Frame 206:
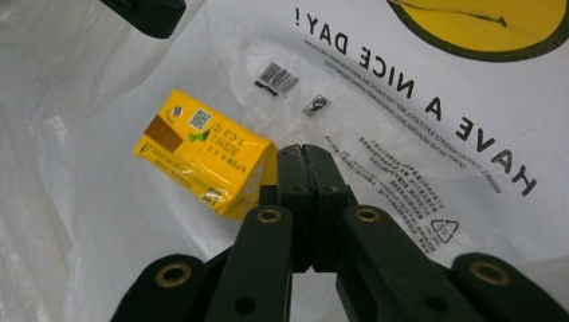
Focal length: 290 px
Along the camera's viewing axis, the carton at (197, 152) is 13.5 cm out.
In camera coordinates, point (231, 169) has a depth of 12.9 cm.
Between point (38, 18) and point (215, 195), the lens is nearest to point (215, 195).
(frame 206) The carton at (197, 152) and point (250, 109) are 13.7 cm apart.
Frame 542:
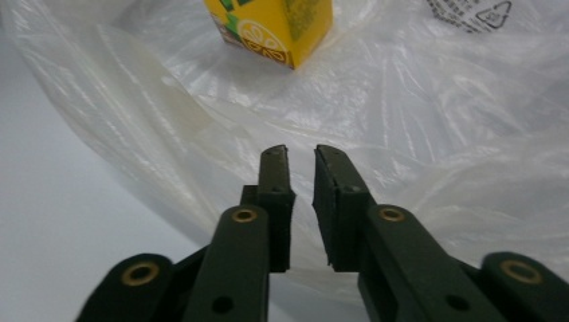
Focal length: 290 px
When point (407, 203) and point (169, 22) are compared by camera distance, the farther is point (169, 22).
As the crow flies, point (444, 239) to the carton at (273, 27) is 12.7 cm.
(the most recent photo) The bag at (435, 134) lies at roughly 14.3 cm from the camera.
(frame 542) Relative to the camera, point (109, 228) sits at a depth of 16.5 cm.
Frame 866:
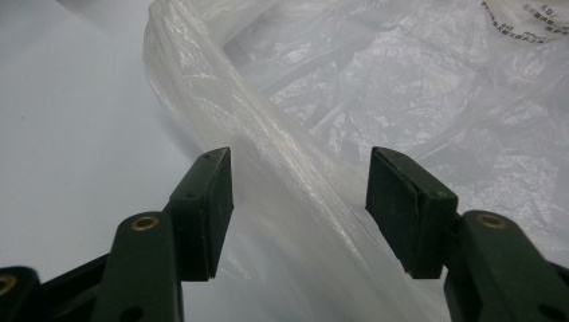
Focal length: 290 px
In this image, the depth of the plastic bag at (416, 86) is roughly 16.5 cm.
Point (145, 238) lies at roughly 6.2 cm from the camera.
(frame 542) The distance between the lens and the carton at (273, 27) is 15.2 cm.
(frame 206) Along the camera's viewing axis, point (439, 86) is 19.3 cm out.
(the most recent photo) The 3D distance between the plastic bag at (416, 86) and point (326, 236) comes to 10.5 cm.
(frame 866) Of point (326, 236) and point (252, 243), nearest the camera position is point (326, 236).
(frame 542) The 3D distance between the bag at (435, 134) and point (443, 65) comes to 4.2 cm.
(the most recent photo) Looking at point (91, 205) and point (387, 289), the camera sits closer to point (387, 289).
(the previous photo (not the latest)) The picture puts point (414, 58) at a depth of 16.1 cm.
